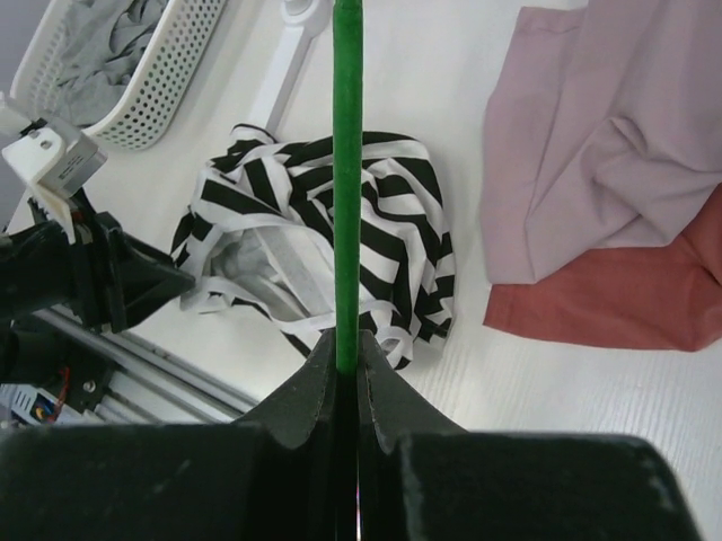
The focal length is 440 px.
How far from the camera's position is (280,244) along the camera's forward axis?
0.424 m

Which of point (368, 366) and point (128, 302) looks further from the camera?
point (128, 302)

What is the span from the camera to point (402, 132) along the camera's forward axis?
0.465 meters

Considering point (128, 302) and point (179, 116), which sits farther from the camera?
point (179, 116)

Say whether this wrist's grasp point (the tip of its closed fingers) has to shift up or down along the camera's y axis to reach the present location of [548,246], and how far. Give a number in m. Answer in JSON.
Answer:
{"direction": "up", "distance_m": 0.042}

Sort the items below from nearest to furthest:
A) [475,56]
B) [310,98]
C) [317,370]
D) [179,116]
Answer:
[317,370] < [475,56] < [310,98] < [179,116]

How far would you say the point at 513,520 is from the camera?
0.099 feet

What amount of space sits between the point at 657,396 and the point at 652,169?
175 mm

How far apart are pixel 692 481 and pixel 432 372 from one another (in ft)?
0.661

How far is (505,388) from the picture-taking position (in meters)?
0.372

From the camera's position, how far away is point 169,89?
1.856ft

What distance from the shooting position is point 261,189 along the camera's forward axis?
437 millimetres

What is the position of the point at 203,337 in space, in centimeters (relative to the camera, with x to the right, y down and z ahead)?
(-17.6, 7.1, 49.3)

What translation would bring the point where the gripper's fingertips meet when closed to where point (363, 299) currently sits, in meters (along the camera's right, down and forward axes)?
(0.006, 0.002, 0.239)

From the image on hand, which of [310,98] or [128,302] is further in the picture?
[310,98]

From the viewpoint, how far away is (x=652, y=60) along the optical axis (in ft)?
0.899

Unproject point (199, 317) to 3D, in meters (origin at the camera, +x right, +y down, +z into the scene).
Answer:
(-0.184, 0.049, 0.502)

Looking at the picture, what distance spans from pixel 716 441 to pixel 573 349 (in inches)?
4.33

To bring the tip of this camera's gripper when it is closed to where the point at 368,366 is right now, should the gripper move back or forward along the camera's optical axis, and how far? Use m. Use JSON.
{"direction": "back", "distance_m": 0.044}

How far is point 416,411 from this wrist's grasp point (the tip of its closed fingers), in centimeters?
7.1

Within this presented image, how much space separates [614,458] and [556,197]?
0.330 m

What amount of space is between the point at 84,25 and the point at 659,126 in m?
0.714

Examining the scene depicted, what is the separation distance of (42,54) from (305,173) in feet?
1.554

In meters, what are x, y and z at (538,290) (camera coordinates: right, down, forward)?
(0.149, 0.013, 0.370)

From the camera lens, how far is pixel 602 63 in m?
0.330

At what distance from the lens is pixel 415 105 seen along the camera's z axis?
0.466 m

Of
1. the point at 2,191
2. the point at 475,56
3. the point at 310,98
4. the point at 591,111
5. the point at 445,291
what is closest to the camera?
the point at 591,111
